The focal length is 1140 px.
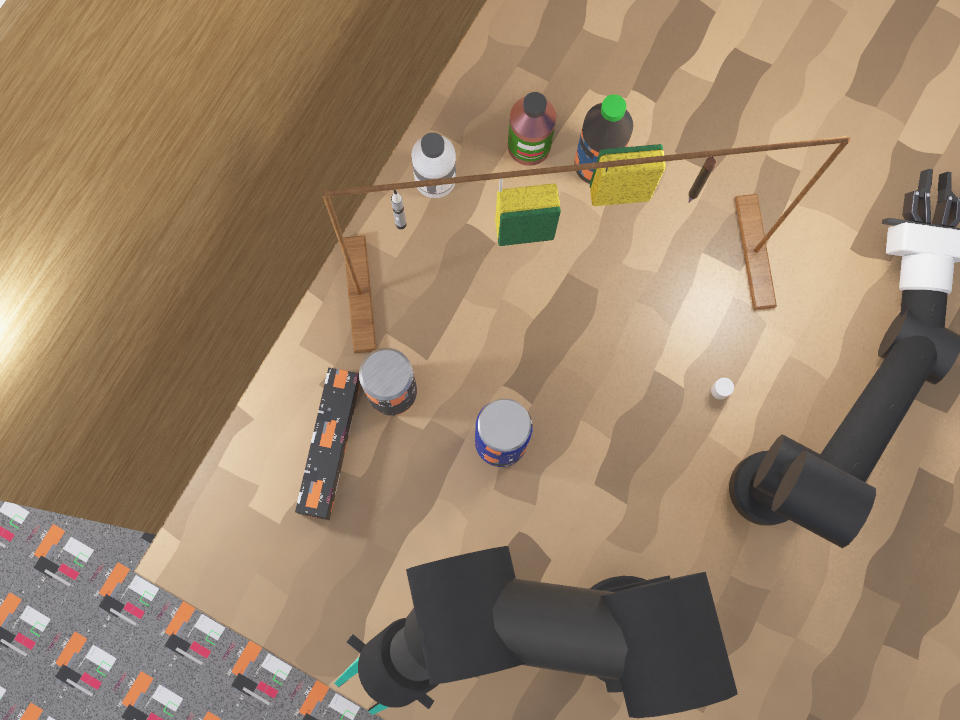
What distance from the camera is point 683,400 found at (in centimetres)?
151.3

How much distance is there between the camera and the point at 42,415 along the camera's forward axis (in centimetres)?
148.1

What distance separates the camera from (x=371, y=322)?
151.8 centimetres

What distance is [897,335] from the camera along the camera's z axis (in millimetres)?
1446

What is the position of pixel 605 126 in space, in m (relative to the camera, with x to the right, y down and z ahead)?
(0.156, -0.290, 1.420)

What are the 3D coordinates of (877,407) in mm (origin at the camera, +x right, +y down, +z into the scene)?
(447, 53, 1285)

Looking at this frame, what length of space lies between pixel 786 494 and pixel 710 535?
0.335 m

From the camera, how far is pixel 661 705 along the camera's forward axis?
3.321ft

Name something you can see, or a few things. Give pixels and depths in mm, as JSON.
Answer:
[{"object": "can", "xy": [388, 381], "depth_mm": 1390}, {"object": "sponge", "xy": [627, 176], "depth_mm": 1202}]

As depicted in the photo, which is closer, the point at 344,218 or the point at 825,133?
the point at 825,133

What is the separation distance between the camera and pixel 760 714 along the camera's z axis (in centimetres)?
143.1

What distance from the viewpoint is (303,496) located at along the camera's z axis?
144.5cm

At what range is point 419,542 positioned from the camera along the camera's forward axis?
1.471 meters

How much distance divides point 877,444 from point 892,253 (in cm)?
35.4

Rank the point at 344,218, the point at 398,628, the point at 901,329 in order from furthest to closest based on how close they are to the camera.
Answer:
the point at 344,218 → the point at 901,329 → the point at 398,628

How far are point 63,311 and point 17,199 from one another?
24.8cm

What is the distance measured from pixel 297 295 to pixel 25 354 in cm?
97.7

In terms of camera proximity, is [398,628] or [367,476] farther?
[367,476]
